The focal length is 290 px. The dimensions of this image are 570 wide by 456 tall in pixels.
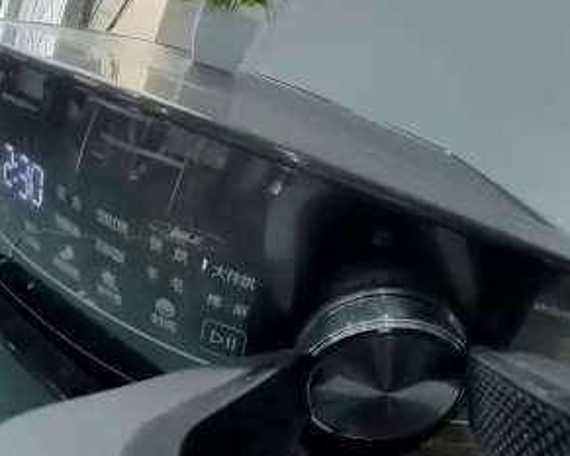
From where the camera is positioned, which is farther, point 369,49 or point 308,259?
point 369,49

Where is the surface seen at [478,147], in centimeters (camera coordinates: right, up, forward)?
(53.3, 23.0, 68.8)

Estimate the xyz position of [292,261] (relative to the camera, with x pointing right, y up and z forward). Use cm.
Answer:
(0.2, -1.1, 10.0)

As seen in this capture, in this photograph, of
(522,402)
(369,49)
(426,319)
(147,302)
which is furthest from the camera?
(369,49)

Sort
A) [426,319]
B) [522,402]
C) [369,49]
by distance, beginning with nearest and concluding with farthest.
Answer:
[522,402], [426,319], [369,49]

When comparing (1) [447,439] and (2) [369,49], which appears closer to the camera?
(1) [447,439]

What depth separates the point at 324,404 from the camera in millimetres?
111

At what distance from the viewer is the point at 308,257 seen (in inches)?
3.87

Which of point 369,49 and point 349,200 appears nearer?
point 349,200

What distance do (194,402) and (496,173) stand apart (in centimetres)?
90.3

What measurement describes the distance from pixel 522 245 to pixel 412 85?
771 millimetres

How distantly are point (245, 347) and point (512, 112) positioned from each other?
2.911ft

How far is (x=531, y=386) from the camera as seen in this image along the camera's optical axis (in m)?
0.06

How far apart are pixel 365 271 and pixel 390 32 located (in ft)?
2.67

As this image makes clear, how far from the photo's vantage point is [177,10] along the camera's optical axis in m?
0.83

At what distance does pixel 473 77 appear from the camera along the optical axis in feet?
2.06

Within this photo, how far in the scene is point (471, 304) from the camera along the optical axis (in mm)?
92

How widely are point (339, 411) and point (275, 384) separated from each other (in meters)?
0.03

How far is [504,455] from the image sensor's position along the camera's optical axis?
0.07 meters

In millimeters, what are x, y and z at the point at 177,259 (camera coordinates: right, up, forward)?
(-39, -11, 110)

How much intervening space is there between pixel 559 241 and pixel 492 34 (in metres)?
0.81

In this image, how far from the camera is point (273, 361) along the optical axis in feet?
0.35

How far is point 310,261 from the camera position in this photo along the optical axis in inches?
3.89
